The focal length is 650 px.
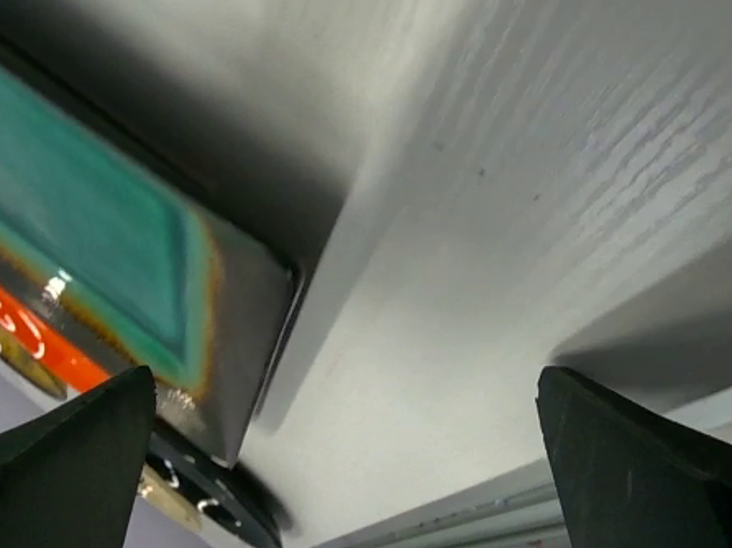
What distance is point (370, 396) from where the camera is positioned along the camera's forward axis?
21.2 centimetres

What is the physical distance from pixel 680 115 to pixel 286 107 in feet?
0.254

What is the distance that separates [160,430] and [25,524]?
0.314 m

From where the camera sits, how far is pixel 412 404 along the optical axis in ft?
0.651

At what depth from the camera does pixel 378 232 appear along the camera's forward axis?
0.149 m

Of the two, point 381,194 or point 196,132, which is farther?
point 196,132

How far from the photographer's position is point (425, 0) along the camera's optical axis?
0.103 m

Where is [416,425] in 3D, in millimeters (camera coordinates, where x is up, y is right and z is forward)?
(-49, 16, 208)

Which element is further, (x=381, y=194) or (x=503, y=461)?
(x=503, y=461)

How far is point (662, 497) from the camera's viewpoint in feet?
0.304

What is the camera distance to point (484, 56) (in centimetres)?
10.4

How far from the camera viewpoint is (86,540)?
110 millimetres

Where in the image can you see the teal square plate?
(66, 204)

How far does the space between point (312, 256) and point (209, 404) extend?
118 mm

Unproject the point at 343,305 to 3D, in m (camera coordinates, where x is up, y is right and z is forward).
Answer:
(-0.009, -0.006, 0.181)

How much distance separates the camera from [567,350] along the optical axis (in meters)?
0.141

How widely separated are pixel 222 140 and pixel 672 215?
104 millimetres
